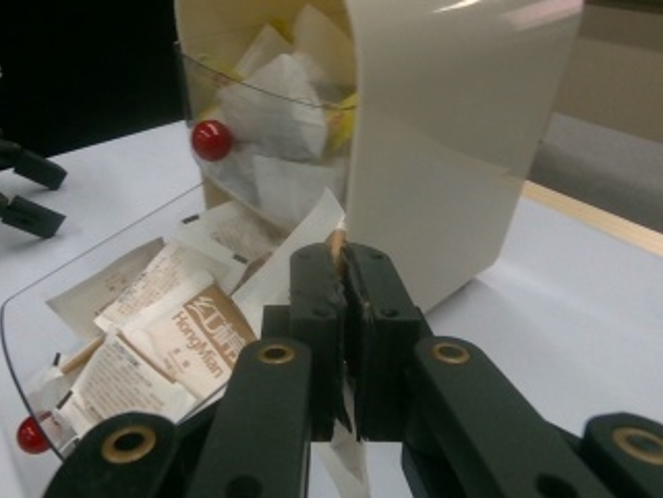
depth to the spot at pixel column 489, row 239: 28.8 centimeters
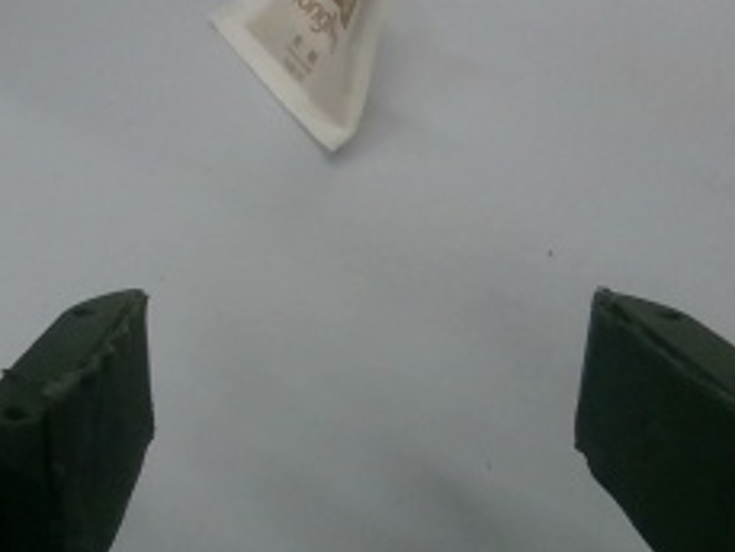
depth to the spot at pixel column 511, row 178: 17.7 centimeters
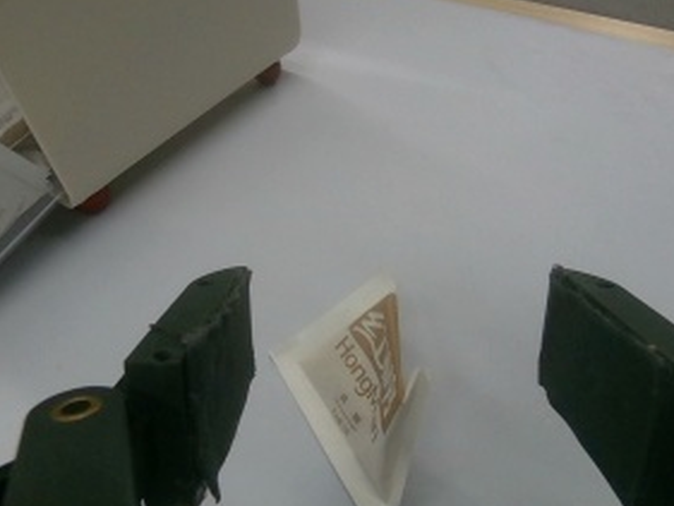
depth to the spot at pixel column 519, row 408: 16.4 centimeters
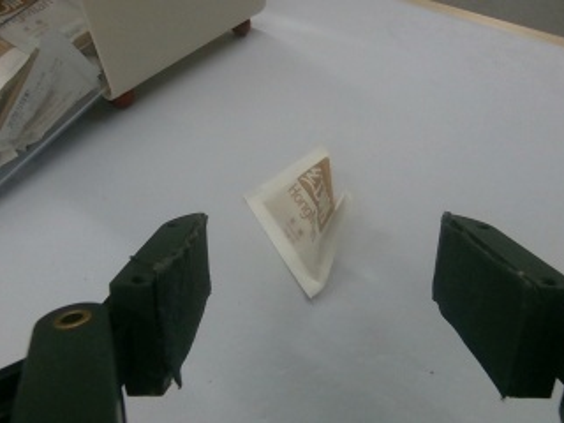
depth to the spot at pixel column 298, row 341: 15.8 centimeters
